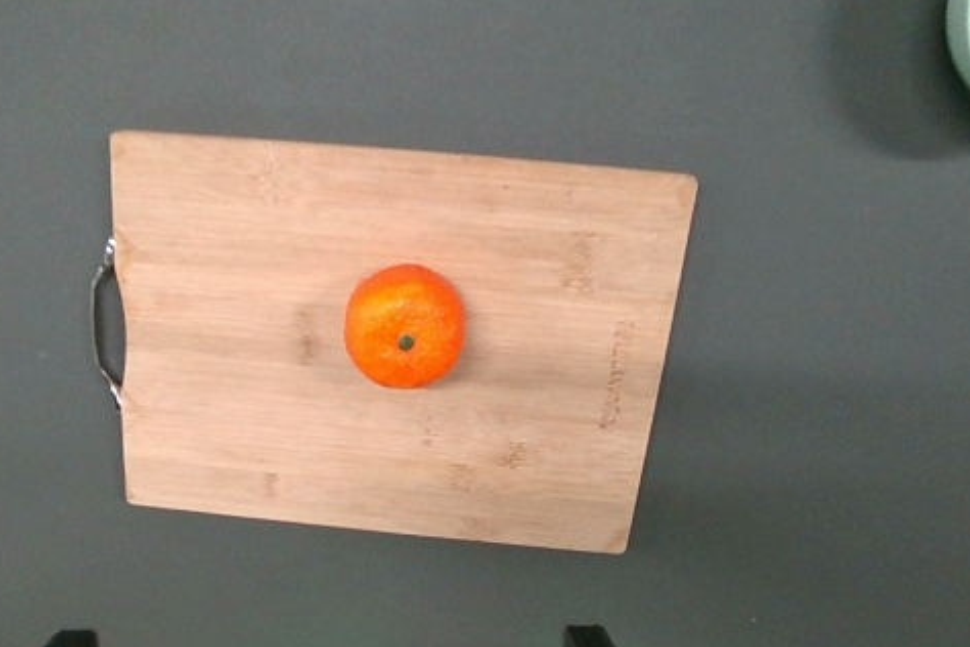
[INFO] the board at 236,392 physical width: 32.6 centimetres
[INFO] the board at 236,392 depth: 49.5 centimetres
